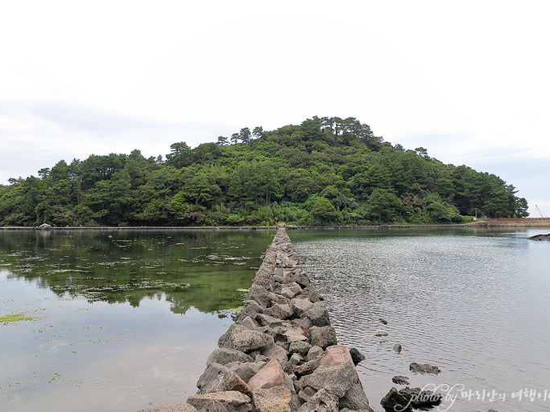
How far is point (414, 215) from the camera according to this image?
66267mm

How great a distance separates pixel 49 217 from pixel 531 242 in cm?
6768

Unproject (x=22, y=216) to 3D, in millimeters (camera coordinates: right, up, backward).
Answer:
(-44947, -1854, -63523)

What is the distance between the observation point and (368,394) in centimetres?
456

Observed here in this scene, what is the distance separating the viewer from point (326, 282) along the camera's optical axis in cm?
1208

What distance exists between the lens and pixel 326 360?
435 centimetres

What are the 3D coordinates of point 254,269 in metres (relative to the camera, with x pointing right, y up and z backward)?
(-0.81, -2.56, -14.49)

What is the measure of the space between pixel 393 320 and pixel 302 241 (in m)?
24.3

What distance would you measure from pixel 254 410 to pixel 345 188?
217ft

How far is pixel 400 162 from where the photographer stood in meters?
72.0

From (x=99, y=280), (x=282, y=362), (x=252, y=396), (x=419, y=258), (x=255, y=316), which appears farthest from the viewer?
(x=419, y=258)

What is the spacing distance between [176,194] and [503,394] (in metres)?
61.2

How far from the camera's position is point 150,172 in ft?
230

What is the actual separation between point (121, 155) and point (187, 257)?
2247 inches

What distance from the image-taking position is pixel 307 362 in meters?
4.54

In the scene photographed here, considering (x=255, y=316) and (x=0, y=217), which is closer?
(x=255, y=316)

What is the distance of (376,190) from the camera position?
65.3 metres

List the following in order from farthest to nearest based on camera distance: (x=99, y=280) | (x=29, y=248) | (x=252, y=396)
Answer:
1. (x=29, y=248)
2. (x=99, y=280)
3. (x=252, y=396)

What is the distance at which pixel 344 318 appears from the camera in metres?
7.80

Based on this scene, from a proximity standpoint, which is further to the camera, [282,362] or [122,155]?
[122,155]

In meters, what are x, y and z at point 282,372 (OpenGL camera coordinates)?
(0.08, -1.82, -3.91)

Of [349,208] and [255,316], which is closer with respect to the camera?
[255,316]

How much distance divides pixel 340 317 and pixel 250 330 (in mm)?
3474
